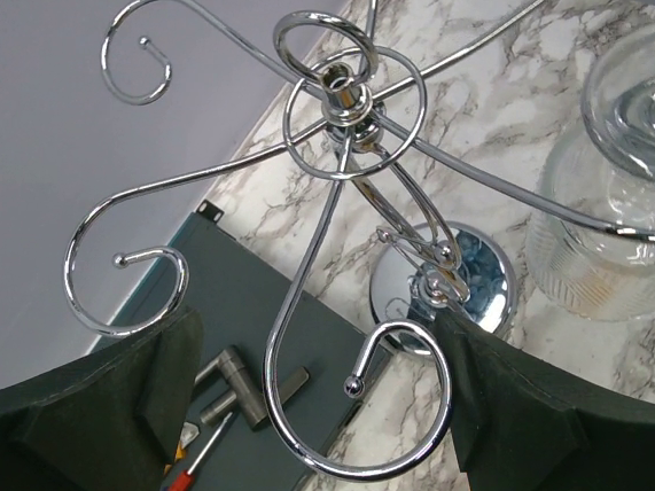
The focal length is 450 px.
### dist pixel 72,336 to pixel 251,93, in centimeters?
38.1 centimeters.

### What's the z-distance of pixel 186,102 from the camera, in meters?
0.523 meters.

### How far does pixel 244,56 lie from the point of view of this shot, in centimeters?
55.4 centimeters.

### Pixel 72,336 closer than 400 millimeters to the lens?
No.

